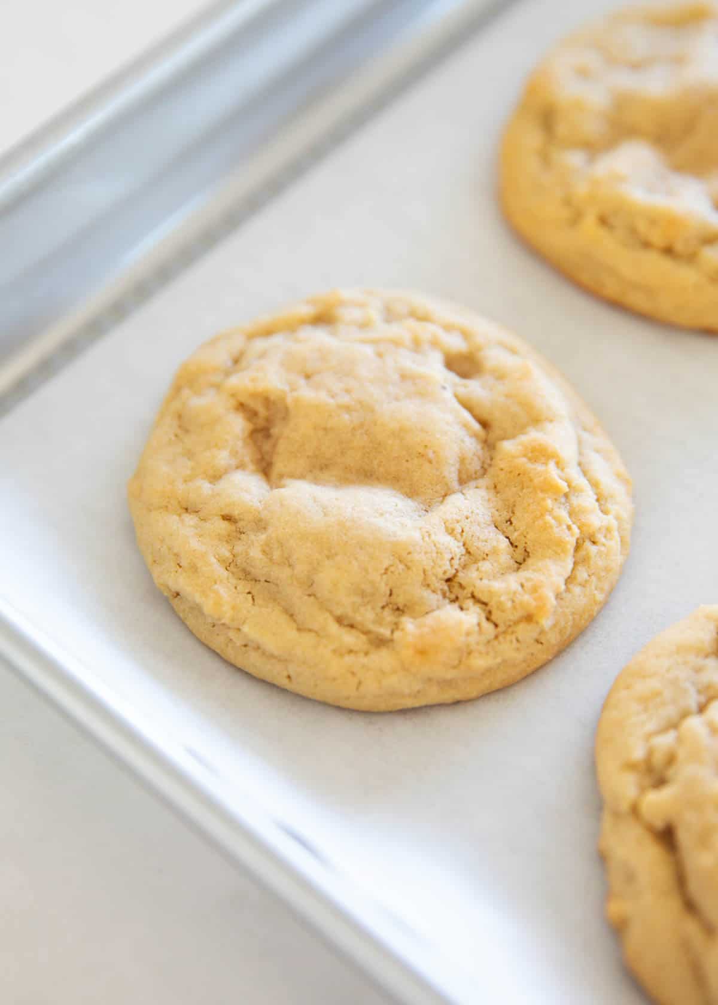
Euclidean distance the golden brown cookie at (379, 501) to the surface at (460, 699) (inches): 1.4
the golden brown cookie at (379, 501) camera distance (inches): 10.3
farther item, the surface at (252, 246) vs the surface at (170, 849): surface at (252, 246)
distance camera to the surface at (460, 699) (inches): 10.1
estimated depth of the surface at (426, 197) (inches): 12.6
